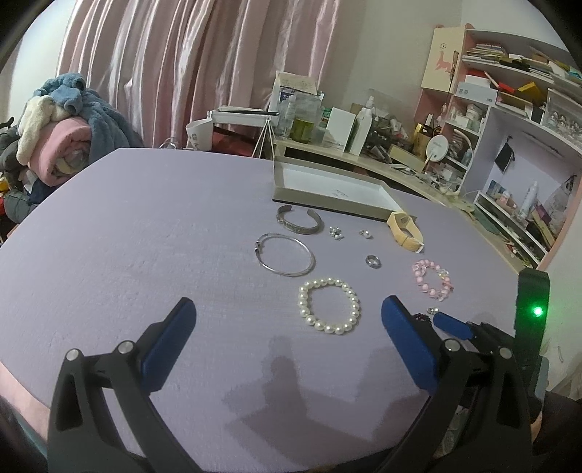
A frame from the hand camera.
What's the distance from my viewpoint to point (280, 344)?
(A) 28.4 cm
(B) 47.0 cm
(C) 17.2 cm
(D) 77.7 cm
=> C
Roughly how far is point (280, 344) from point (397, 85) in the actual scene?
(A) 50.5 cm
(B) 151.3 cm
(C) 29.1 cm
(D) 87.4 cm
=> B
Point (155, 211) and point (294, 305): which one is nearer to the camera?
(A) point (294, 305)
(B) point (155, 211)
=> A
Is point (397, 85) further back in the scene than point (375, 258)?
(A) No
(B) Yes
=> B
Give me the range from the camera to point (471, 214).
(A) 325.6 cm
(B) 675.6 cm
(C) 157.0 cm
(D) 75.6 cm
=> D
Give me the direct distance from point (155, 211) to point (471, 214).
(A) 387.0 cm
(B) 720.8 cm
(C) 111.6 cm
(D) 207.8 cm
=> C
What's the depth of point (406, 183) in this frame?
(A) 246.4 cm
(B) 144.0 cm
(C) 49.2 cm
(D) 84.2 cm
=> D
